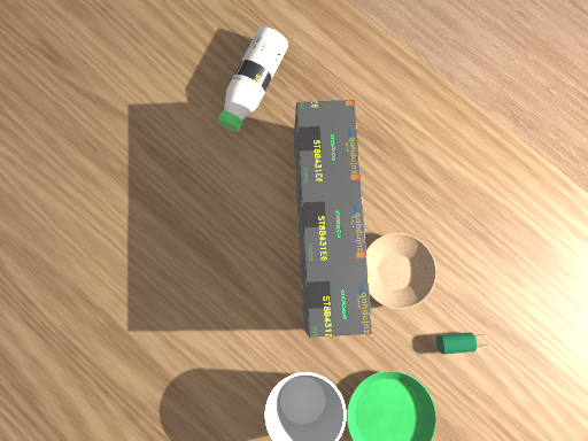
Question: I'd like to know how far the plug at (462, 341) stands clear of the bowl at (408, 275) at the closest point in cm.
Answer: About 4.8cm

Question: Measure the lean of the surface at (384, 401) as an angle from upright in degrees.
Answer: About 90°

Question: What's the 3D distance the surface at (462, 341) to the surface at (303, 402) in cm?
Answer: About 20.8cm

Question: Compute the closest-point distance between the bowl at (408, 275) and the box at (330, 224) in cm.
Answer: About 1.0cm

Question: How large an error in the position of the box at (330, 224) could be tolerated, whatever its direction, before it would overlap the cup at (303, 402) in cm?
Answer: About 4.1cm

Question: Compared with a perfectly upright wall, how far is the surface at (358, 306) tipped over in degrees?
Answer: About 90°

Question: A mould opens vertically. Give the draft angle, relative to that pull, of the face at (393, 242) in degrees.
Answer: About 48°

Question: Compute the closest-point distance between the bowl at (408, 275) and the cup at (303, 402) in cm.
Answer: About 11.5cm

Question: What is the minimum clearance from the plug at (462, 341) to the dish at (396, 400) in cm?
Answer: About 4.5cm

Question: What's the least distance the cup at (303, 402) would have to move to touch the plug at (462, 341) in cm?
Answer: About 14.4cm

